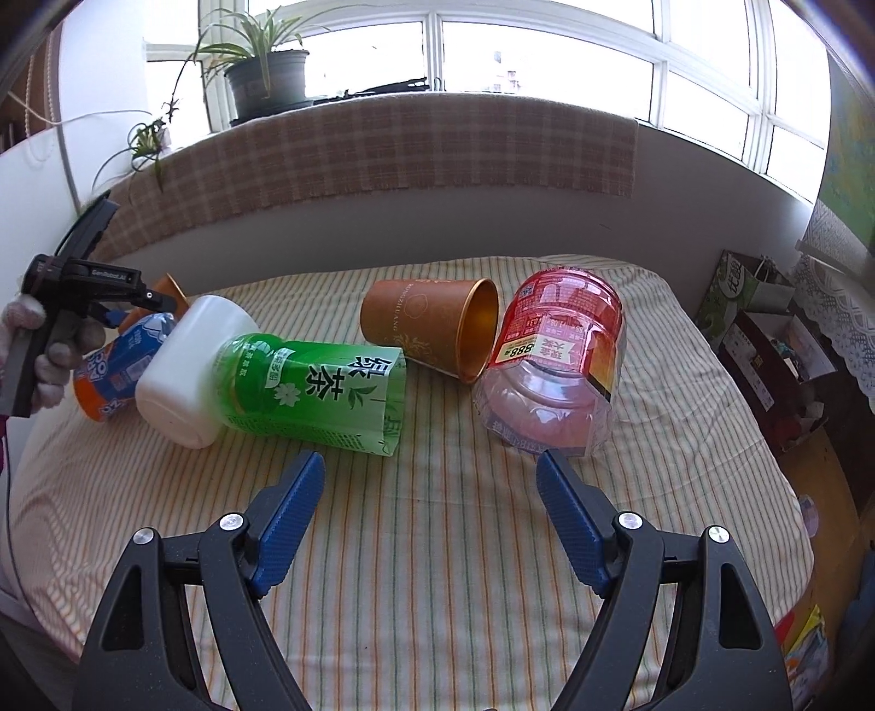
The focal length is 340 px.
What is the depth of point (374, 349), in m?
0.182
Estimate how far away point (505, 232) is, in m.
0.434
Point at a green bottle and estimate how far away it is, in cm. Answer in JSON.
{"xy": [329, 393], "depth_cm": 16.2}
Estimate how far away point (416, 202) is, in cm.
40.1
